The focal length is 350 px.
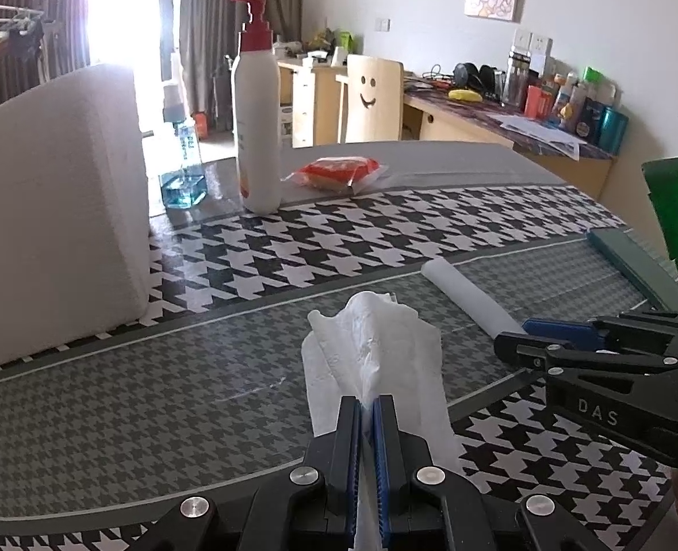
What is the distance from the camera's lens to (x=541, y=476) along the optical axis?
133 millimetres

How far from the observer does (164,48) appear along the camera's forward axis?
2.666 m

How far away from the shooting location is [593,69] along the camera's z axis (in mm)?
794

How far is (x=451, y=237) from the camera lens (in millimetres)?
299

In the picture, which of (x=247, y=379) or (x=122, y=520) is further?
(x=247, y=379)

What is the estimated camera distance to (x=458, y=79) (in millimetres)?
1143

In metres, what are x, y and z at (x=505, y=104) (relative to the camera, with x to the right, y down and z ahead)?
(0.558, -0.613, 1.034)

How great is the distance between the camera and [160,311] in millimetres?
214

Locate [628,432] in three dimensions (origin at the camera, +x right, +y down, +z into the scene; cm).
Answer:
(10.2, 5.3, 8.4)

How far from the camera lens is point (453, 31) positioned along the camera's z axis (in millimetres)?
1331

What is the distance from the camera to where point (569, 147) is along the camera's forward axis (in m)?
0.700

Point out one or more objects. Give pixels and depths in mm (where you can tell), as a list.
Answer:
- white pump bottle (256,127): 268 mm
- crumpled white tissue (374,352): 143 mm
- big white foam block (35,214)
- red packet (340,171): 345 mm
- white foam roll (466,294): 231 mm

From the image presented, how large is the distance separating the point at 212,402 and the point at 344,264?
13.7 centimetres

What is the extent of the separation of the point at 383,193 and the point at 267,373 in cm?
23.8

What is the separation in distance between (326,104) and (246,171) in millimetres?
1555

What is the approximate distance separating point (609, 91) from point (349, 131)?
96.9cm

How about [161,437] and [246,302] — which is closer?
[161,437]

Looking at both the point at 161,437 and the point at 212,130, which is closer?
the point at 161,437
